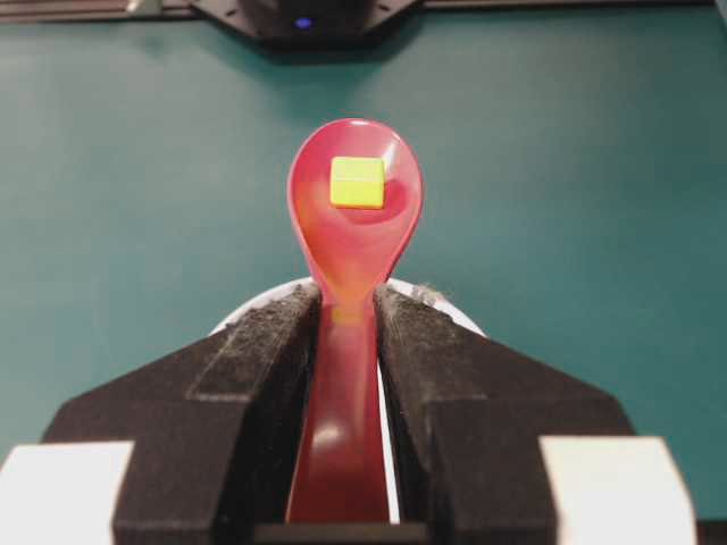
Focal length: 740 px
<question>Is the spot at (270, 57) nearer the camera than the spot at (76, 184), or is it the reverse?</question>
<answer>The spot at (76, 184)</answer>
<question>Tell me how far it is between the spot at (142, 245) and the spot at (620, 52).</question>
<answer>Approx. 42.8cm</answer>
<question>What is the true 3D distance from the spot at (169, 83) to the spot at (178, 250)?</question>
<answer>Approx. 18.5cm</answer>
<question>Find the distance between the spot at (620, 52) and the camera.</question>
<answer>Approx. 62.7cm</answer>
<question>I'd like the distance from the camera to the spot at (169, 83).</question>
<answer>Approx. 59.6cm</answer>
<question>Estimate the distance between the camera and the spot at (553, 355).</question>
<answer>Approx. 43.0cm</answer>
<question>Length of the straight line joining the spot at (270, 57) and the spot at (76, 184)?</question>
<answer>Approx. 20.0cm</answer>
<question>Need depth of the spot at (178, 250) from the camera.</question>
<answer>Approx. 48.0cm</answer>
